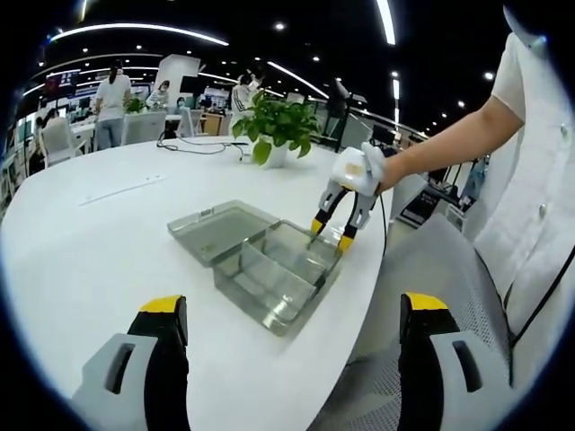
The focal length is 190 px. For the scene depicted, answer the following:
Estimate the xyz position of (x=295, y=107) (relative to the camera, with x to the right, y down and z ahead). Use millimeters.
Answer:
(14, -414, 647)

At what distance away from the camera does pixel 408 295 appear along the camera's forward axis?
9.4cm

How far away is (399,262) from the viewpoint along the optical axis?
0.324m

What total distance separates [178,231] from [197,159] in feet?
1.655

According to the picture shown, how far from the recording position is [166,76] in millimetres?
2910

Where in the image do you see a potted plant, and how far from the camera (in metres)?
[274, 126], 0.647 metres

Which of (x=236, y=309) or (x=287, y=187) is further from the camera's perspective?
(x=287, y=187)

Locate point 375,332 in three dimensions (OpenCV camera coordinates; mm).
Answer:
(123, 171, 216)

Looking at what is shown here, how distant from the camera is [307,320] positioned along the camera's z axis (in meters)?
0.217

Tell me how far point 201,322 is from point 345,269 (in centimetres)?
25.0

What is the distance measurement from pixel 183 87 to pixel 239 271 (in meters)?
3.990

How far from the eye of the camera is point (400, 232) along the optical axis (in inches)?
90.40

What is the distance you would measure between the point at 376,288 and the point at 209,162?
0.676 meters

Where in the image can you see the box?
(274, 270)

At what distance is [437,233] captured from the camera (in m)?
0.273

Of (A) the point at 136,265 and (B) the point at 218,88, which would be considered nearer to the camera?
(A) the point at 136,265

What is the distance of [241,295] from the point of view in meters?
0.190

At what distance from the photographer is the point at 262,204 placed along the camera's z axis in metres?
0.466
